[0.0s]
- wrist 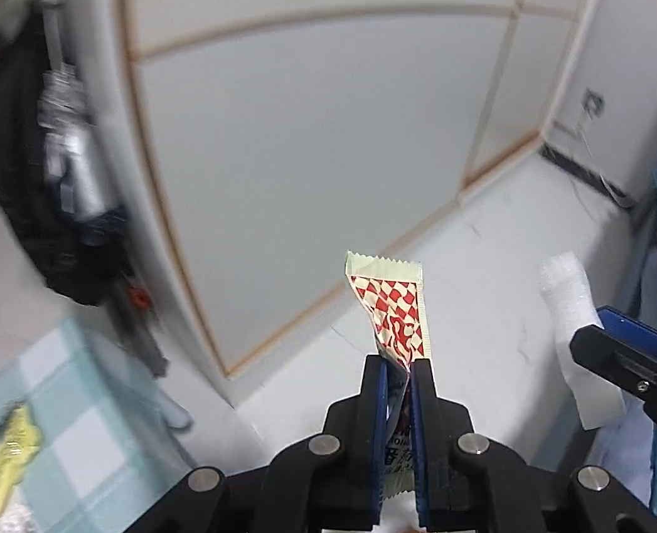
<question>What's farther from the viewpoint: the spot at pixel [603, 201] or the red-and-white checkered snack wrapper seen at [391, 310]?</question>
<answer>the spot at pixel [603, 201]</answer>
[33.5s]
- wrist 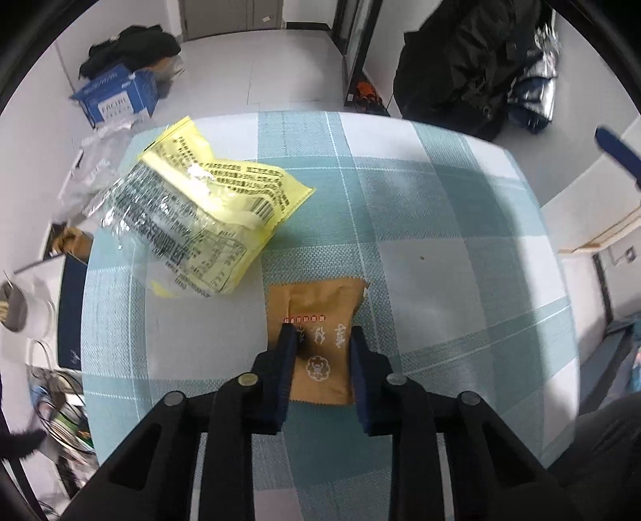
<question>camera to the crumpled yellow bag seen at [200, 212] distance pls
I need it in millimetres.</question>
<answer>approx. 125 millimeters</answer>
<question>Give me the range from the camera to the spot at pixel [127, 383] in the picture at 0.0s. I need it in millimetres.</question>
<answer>approx. 445 millimeters</answer>
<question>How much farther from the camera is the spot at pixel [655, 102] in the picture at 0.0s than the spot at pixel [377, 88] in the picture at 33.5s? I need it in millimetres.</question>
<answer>190 millimeters</answer>
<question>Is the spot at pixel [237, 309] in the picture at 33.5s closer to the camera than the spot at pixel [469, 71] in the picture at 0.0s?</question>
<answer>yes</answer>
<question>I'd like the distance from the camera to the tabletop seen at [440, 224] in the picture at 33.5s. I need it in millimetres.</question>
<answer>approx. 166 millimeters</answer>
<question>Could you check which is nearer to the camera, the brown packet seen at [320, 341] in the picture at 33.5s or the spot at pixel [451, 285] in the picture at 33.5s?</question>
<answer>the brown packet seen at [320, 341] in the picture at 33.5s</answer>
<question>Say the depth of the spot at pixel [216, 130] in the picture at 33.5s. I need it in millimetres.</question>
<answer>approx. 166 millimeters</answer>
